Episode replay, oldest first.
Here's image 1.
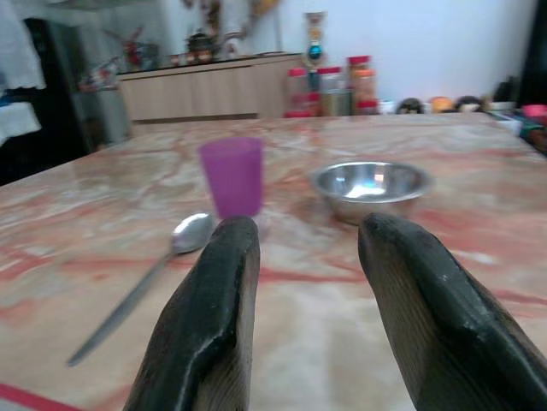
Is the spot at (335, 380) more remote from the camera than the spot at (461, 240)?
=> No.
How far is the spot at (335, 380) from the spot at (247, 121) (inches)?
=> 35.2 inches.
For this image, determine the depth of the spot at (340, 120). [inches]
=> 35.6 inches.
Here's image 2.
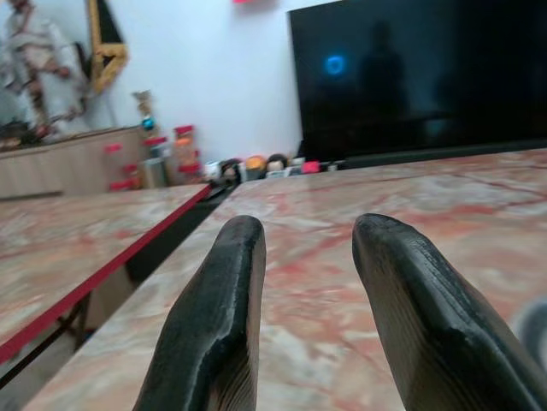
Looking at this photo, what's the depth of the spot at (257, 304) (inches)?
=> 2.9 inches.
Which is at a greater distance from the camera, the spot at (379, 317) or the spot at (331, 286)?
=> The spot at (331, 286).
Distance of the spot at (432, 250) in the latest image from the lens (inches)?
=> 2.9 inches.
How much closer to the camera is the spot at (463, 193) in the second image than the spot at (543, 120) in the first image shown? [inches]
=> 22.2 inches.
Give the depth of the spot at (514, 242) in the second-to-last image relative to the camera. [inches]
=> 12.2 inches.
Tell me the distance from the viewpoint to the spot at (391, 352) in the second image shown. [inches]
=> 3.1 inches.
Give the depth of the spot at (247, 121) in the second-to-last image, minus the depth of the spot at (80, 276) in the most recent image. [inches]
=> 19.2 inches.
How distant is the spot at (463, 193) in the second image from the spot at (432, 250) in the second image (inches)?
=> 24.0 inches.
